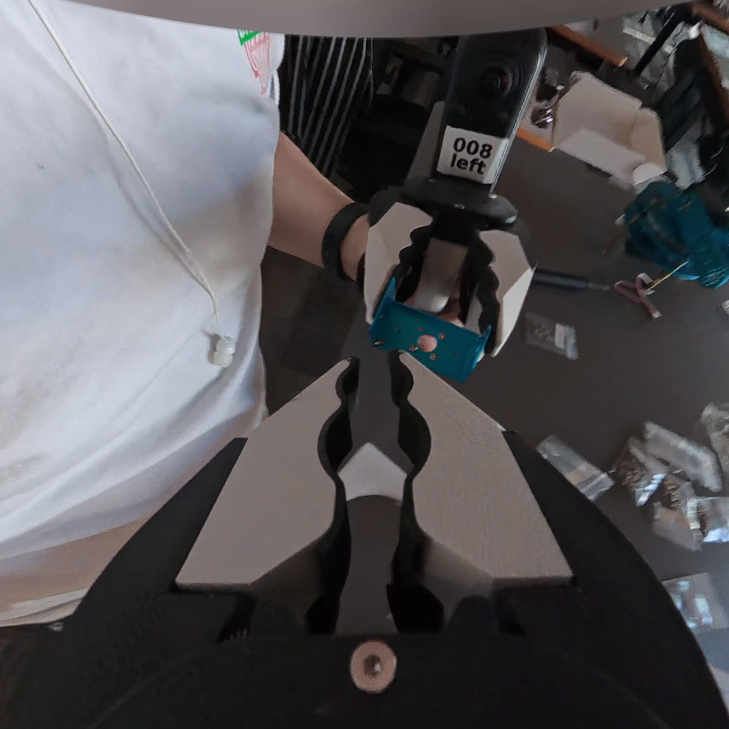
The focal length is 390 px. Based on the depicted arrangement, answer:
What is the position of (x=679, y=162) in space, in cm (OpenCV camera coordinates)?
(276.1, -174.9, 345.5)

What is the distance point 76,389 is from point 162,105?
0.431ft

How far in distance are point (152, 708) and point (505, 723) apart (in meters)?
0.042

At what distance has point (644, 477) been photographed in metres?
0.344

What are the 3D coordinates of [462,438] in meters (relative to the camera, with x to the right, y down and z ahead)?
(0.024, 0.018, 0.092)

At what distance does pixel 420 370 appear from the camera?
12.0 cm

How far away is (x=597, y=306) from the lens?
0.447m

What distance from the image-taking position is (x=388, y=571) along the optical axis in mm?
254

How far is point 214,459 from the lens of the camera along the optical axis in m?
0.088

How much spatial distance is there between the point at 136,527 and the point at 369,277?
246 millimetres

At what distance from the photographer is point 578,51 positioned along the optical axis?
201.9cm

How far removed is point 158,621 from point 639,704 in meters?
0.066

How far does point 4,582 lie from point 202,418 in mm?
168

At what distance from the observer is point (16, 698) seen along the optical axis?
0.884 m

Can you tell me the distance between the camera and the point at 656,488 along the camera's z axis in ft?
1.126

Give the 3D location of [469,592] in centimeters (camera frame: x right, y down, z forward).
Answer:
(1.8, 3.8, 6.2)

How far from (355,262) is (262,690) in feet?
1.004

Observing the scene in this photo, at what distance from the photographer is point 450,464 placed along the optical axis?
8.5cm
